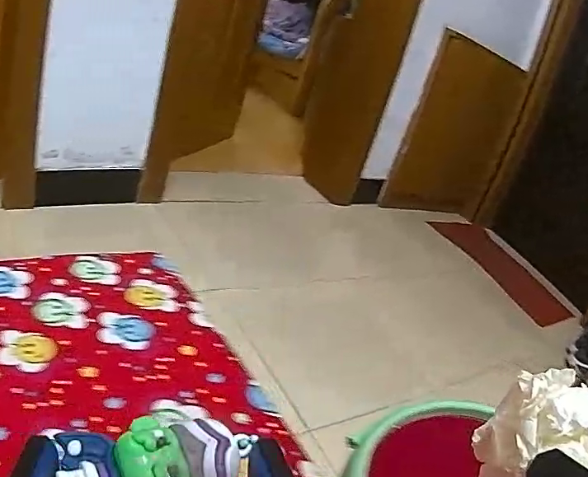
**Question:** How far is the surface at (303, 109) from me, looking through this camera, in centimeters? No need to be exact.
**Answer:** 319 cm.

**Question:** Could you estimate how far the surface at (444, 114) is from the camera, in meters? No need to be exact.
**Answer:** 2.22 m.

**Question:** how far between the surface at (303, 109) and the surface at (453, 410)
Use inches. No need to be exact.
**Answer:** 115 in.

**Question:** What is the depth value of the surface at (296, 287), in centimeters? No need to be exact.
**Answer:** 153 cm.

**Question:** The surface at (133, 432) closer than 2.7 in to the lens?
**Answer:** No.

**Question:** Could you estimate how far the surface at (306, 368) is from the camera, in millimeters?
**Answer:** 1228 mm.

